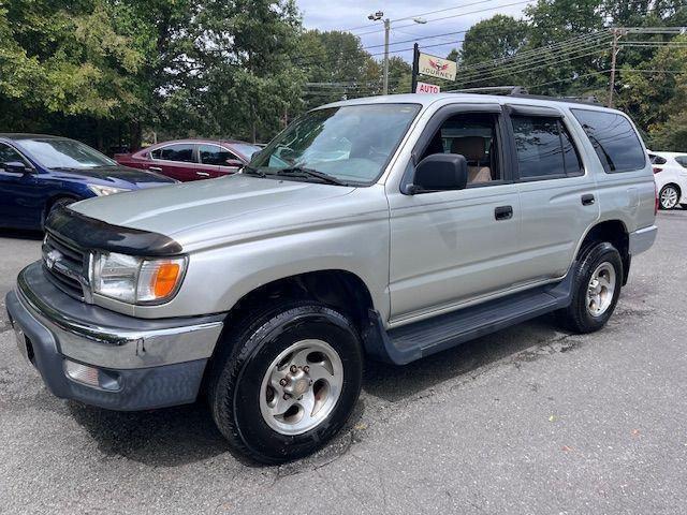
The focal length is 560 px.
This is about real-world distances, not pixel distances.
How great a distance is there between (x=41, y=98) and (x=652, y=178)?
41.6 ft

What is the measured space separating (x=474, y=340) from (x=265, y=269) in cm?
258

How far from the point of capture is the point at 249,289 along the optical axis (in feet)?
8.50

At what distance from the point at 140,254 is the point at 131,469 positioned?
1113mm

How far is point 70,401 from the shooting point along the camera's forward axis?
338 cm

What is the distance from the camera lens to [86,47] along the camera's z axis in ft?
44.1

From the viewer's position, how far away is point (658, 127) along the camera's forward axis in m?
38.7

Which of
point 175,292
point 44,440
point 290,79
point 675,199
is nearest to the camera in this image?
point 175,292

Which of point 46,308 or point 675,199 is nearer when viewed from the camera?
point 46,308

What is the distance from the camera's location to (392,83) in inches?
3127

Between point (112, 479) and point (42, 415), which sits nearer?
point (112, 479)

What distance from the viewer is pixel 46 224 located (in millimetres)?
3264

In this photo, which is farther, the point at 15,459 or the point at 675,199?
the point at 675,199

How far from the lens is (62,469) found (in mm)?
2750

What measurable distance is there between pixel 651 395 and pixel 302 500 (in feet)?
8.24

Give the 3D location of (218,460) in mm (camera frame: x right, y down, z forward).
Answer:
(-635, 1034, 2863)

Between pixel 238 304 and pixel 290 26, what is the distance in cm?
2156

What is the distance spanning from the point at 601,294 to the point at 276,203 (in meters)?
3.41

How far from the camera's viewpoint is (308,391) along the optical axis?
9.63ft

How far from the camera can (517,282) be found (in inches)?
160

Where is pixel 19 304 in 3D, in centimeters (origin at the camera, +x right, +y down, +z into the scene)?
(-171, 25, 298)

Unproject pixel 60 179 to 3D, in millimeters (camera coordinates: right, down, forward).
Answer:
(-3857, -1061, 7684)

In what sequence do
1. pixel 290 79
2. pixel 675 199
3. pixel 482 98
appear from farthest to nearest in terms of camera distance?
pixel 290 79 → pixel 675 199 → pixel 482 98
